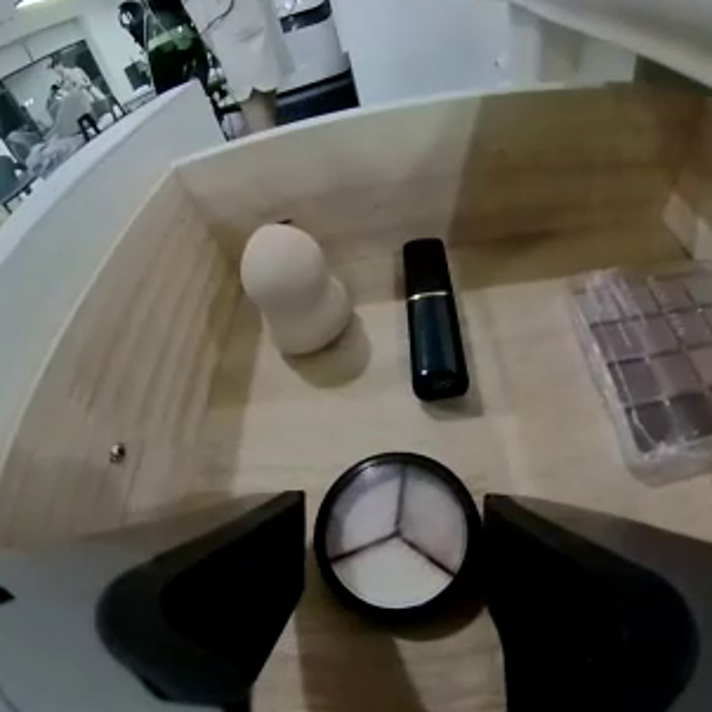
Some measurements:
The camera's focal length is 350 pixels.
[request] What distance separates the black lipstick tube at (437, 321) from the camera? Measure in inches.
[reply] 5.4 inches.
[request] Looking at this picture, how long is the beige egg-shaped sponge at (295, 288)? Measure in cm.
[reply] 5.7 centimetres.
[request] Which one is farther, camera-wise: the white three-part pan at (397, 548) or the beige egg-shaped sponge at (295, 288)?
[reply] The beige egg-shaped sponge.
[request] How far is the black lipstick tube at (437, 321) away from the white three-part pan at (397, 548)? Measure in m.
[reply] 0.080 metres.
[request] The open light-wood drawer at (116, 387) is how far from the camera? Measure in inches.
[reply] 4.1 inches.
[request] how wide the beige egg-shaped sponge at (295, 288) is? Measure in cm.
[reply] 3.2 centimetres.
